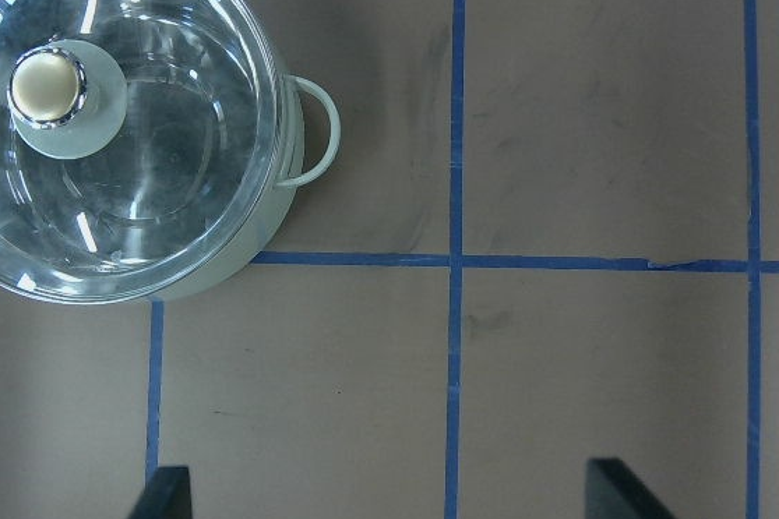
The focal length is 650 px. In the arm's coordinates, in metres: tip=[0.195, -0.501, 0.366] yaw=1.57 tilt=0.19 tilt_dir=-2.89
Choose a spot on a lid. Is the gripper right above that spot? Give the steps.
Lid: at (50, 88)
Where the gripper would land: (374, 349)
Error right in the image ≈ -0.172 m
Error up in the image ≈ 0.157 m
Image right, in the arm's axes = (cos(yaw), sin(yaw)) = (cos(1.57), sin(1.57)) = (0.001, 1.000)
Image up, in the arm's axes = (-sin(yaw), cos(yaw)) = (-1.000, 0.001)
Move = error right × image right + error up × image up = -0.172 × (0.001, 1.000) + 0.157 × (-1.000, 0.001) = (-0.157, -0.172) m
Target = tip + move = (0.195, -0.501) + (-0.157, -0.172) = (0.038, -0.673) m
Distance to move = √((-0.157)² + (-0.172)²) = 0.233 m
Lined up (within 0.02 m)? 0.233 ≥ 0.02, so no
